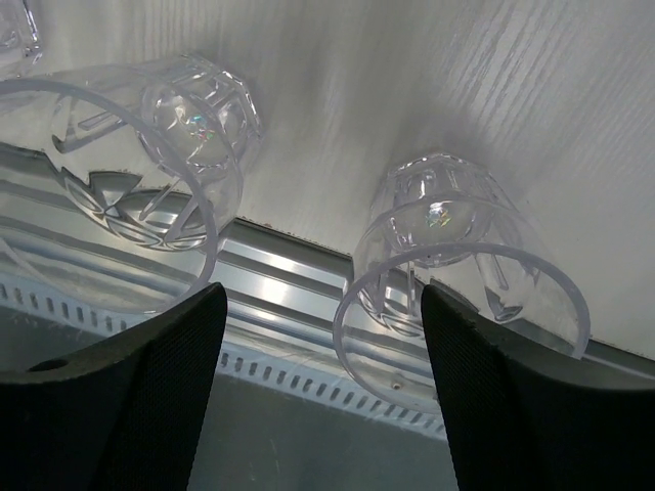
the surface at column 581, row 163 camera distance	183mm
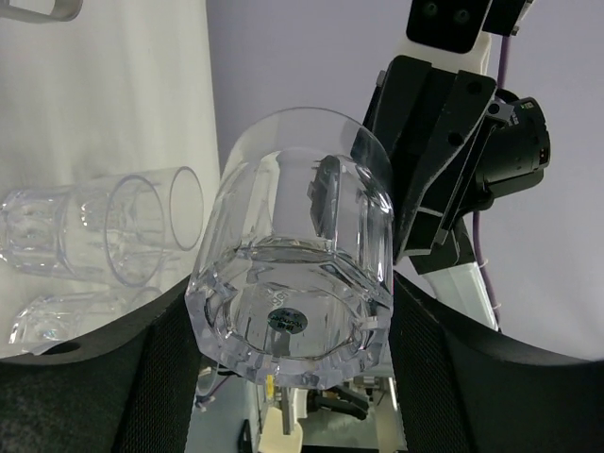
the surface at column 130, row 30 camera distance	418mm
